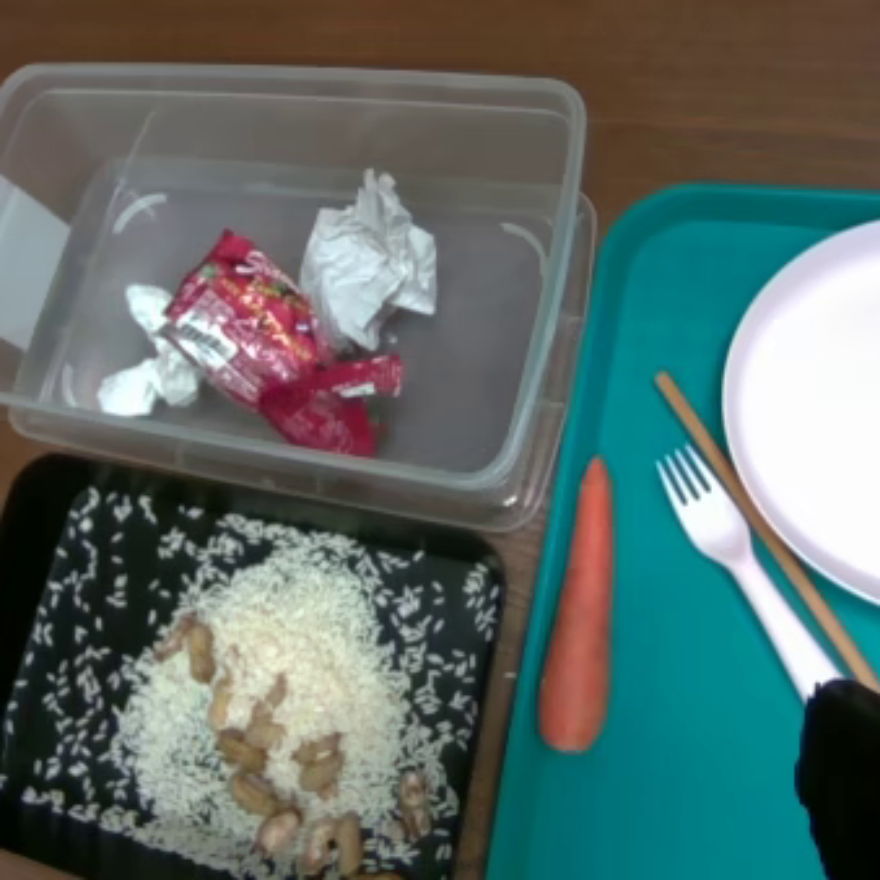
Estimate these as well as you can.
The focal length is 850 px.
In the camera view, does sliding the orange carrot toward the red wrapper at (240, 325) mean moving it right or left? -> left
Suppose the picture is mirrored left-to-right. Is the red wrapper then to the right or left of the orange carrot? -> right
In which direction, left or right, would the black tray at (40, 831) travel across the frame if it were taken away from the middle? -> left
